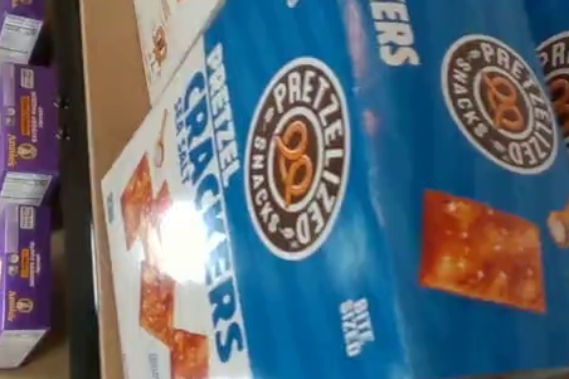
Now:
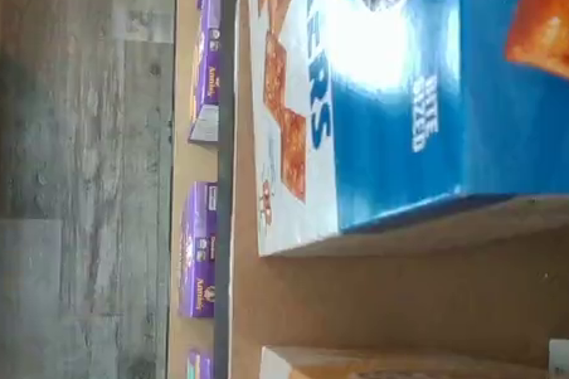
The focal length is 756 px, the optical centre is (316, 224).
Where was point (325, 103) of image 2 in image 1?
[233, 322]
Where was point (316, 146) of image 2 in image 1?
[224, 360]
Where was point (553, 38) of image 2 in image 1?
[447, 269]
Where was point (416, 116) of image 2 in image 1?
[346, 329]
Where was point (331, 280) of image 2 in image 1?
out of view
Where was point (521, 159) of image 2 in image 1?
[444, 354]
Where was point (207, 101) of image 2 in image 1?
[7, 326]
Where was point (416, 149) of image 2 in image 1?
[350, 354]
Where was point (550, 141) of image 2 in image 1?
[460, 339]
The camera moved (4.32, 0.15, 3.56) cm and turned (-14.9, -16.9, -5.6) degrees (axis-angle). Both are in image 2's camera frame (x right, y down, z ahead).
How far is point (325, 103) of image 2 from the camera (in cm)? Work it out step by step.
In image 1: (233, 322)
Lens distortion: small
Without the rotation = (233, 322) rotated by (14.9, 16.9, 5.6) degrees = (459, 126)
Disparity in x = 459 - 325 = 134 px
Pixels from centre = 459 - 316 = 143 px
Depth = (focal length · move right - pixels from centre · move ahead) / disparity = (756 · 4.32 - 143 · 3.56) / 134 = (3265.92 - 509.08) / 134 = 2756.84 / 134 = 20.6 cm
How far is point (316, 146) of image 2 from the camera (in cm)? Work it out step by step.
In image 1: (224, 360)
Lens distortion: small
Without the rotation = (224, 360) rotated by (14.9, 16.9, 5.6) degrees = (446, 162)
Disparity in x = 446 - 316 = 130 px
Pixels from centre = 446 - 316 = 130 px
Depth = (focal length · move right - pixels from centre · move ahead) / disparity = (756 · 4.32 - 130 · 3.56) / 130 = (3265.92 - 462.8) / 130 = 2803.12 / 130 = 21.6 cm
